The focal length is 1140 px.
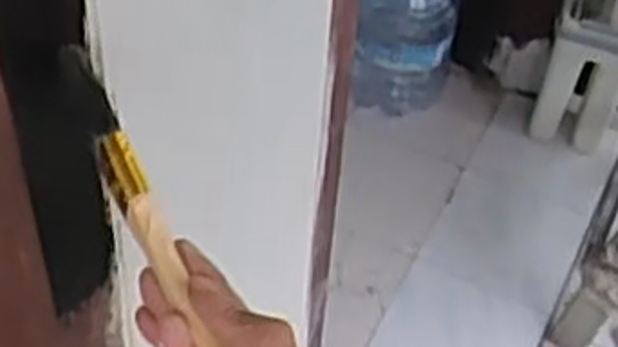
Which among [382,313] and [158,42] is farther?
[382,313]

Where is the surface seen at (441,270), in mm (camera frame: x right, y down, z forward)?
(260, 189, 2223)

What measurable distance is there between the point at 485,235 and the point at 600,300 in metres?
0.34

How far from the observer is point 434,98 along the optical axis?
2375 mm

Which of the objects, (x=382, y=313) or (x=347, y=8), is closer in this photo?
(x=347, y=8)

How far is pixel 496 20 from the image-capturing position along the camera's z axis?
2.46 m

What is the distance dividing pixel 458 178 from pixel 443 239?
5.61 inches

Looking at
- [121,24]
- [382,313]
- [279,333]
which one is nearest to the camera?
[279,333]

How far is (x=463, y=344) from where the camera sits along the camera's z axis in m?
2.12

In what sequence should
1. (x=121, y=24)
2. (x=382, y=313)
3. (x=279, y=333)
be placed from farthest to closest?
(x=382, y=313), (x=121, y=24), (x=279, y=333)

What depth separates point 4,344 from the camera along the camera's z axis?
0.51m

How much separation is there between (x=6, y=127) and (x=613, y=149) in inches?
78.23

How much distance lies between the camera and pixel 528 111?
7.961 ft

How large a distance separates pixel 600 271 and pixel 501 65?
0.63 meters

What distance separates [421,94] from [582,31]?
1.144 feet

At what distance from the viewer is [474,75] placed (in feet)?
8.06

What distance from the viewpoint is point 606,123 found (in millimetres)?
2297

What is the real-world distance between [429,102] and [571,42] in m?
0.31

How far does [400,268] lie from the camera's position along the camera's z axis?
2.21 m

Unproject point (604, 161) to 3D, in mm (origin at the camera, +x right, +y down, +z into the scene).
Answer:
(597, -24, 2297)

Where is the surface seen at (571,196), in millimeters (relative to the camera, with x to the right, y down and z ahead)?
(541, 46, 2340)

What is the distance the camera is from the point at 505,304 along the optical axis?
2.20m
